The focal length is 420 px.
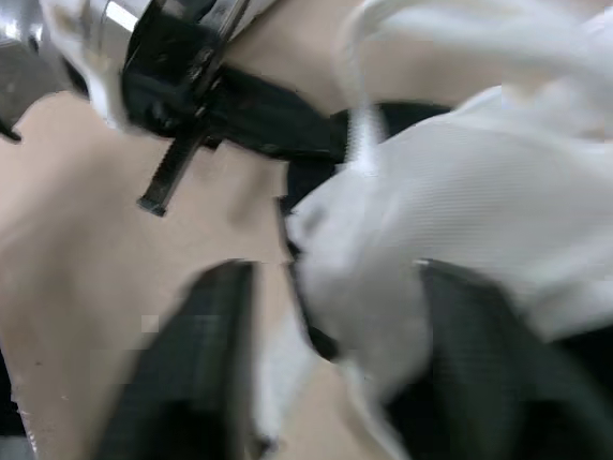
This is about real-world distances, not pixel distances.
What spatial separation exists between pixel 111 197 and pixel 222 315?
233 millimetres

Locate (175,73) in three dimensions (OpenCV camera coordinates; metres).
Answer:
(-0.052, -0.061, 0.163)

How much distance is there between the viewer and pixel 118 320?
0.229 m

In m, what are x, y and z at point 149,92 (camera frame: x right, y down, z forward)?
(-0.063, -0.055, 0.166)

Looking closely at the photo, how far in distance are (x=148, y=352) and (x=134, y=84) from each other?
131mm

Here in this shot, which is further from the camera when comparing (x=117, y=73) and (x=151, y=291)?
(x=151, y=291)

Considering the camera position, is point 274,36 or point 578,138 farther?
point 274,36

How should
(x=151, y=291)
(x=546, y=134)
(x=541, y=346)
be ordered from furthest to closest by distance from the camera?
(x=151, y=291) > (x=546, y=134) > (x=541, y=346)

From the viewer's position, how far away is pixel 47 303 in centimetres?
25.4

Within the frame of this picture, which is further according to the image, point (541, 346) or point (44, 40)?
point (44, 40)

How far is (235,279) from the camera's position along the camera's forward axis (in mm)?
84

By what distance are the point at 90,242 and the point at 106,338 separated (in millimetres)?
68

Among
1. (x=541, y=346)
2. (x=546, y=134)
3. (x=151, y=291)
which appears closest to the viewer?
(x=541, y=346)

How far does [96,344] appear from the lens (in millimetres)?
228

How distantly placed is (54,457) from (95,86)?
184 mm

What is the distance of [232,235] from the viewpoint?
8.91 inches

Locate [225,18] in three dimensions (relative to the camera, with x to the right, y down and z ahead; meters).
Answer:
(-0.034, -0.089, 0.176)

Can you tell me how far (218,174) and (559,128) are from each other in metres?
0.171

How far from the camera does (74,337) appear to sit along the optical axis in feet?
0.773

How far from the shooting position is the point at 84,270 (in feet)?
0.834

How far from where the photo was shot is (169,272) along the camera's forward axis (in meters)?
0.230

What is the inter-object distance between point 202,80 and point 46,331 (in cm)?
18.2

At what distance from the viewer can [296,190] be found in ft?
0.556
